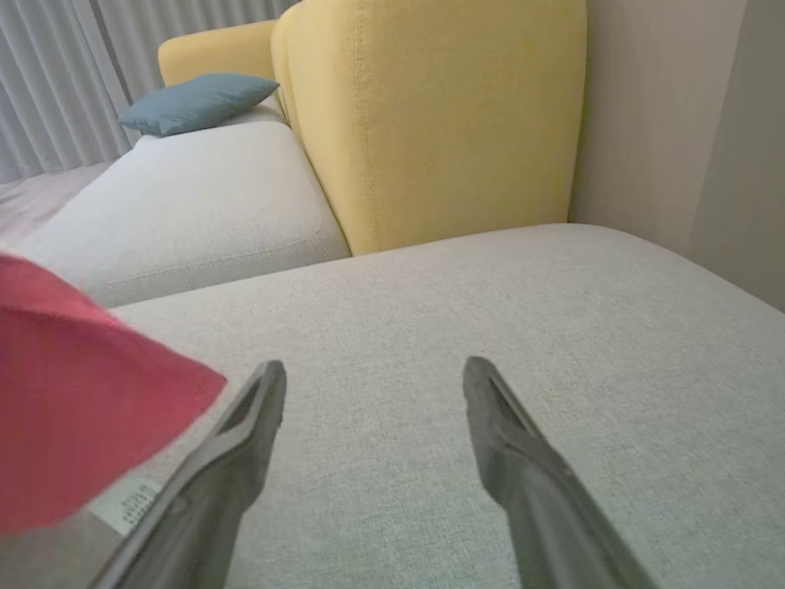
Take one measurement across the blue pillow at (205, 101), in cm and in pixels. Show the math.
Actual span ≈ 56.8 cm
Edges: (127, 127), (270, 80)
Span in the image = √((270 − 127)² + (127 − 80)²) = 151 px
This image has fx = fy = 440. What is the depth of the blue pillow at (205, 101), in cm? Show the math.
Depth = focal length × actual span / span in the image = 440 × 56.8 / 151 = 165.5 cm
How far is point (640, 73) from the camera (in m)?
0.46
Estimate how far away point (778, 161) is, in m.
0.41
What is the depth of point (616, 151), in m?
0.52
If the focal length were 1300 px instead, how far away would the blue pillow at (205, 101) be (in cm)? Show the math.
Depth = focal length × actual span / span in the image = 1300 × 56.8 / 151 = 489.0 cm
